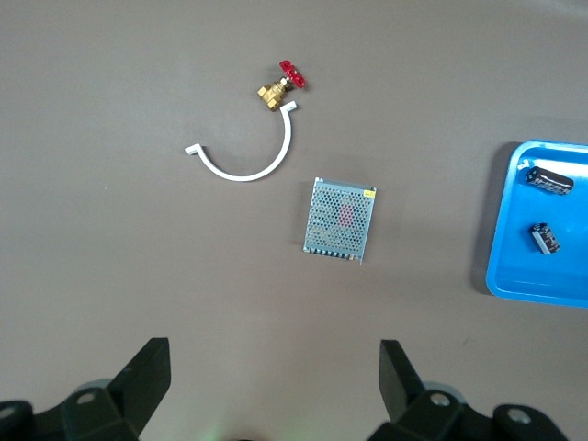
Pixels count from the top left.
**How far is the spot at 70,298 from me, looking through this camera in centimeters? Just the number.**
66.4

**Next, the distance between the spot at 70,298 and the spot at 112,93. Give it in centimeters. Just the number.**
38.4

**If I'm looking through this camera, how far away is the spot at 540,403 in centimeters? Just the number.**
65.6

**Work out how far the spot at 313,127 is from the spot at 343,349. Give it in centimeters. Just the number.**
40.3

